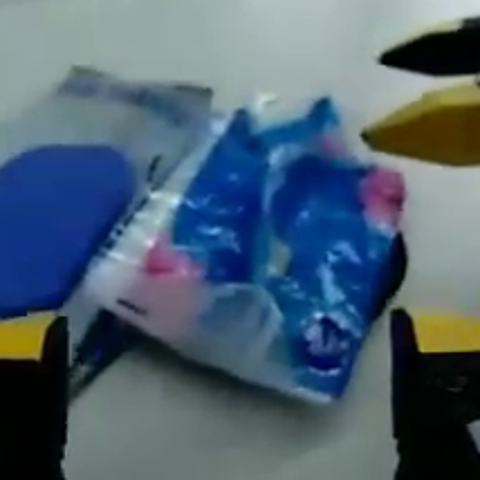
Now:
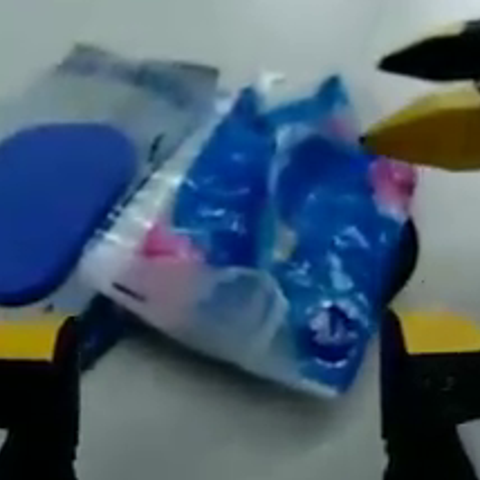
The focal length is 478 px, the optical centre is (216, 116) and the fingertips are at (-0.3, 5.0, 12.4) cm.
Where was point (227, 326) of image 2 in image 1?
[225, 337]
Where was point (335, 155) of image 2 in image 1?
[327, 173]
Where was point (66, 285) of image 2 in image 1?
[70, 302]
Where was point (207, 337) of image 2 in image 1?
[206, 348]
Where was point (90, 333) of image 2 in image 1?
[96, 346]
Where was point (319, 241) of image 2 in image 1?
[312, 256]
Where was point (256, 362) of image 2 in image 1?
[253, 371]
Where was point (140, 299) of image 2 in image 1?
[142, 313]
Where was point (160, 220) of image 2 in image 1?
[161, 239]
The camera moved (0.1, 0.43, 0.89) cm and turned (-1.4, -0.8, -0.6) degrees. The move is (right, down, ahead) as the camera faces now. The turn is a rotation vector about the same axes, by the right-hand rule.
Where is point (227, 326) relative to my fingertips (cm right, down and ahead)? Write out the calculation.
Match in image 1: (225, 337)
Lens distortion: too large to triangulate
Depth by eye ≈ 13.8 cm
Right of the camera ≈ 0.3 cm
Down from the camera ≈ 6.5 cm
Offset = (right, down, depth) − fingertips = (0.3, 6.5, 13.8) − (-0.3, 5.0, 12.4) = (0.6, 1.5, 1.4) cm
Would closing now pinch that exact spot? maybe
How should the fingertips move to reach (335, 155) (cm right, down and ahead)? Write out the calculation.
Match in image 1: (327, 173)
Lens distortion: small
Corrected for the turn = (327, 173) rotated by (1.4, 0.8, 0.6) degrees = (333, 163)
Parallax in y = 163 − 155 = 8 px, too small to triangulate
Depth by eye ≈ 21.4 cm
Right of the camera = (x − centre x) × depth / focal length = (335 − 216) × 21.4 / 478 = 5.3 cm
Down from the camera = (y − centre y) × depth / focal length = (155 − 116) × 21.4 / 478 = 1.7 cm
Offset = (right, down, depth) − fingertips = (5.3, 1.7, 21.4) − (-0.3, 5.0, 12.4) = (5.6, -3.3, 9.0) cm
Would closing now pinch that exact spot? no
